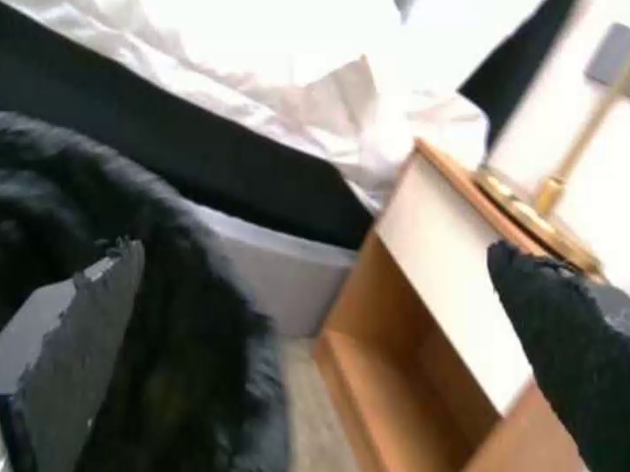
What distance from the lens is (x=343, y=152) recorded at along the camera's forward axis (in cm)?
77.0

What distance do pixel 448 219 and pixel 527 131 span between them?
44.0 centimetres

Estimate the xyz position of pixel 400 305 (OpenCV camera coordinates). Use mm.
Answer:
(196, 120, 1000)

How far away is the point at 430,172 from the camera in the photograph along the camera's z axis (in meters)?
0.79

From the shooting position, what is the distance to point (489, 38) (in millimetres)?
975

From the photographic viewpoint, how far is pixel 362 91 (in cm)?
70.0

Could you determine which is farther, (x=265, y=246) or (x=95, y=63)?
(x=265, y=246)

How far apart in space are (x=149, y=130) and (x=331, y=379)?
0.52m

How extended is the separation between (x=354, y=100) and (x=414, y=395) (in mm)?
519

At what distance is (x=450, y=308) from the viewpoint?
2.313 ft

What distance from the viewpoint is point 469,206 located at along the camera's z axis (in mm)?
715

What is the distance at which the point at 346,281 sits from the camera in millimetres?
923

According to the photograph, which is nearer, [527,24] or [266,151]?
[266,151]

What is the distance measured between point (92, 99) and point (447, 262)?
0.60m

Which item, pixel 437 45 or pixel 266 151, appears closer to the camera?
pixel 266 151

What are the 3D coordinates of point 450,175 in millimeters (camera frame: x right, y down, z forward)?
(230, -77, 752)

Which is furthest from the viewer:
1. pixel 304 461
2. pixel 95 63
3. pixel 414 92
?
pixel 414 92

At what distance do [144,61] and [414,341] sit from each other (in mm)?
785

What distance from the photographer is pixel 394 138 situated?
0.88 m

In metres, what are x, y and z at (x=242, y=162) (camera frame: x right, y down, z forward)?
(-0.129, -0.098, 0.753)

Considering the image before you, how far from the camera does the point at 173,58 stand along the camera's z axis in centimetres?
62.8

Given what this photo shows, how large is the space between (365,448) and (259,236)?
14.24 inches

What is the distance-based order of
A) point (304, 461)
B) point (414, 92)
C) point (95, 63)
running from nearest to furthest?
point (95, 63), point (304, 461), point (414, 92)
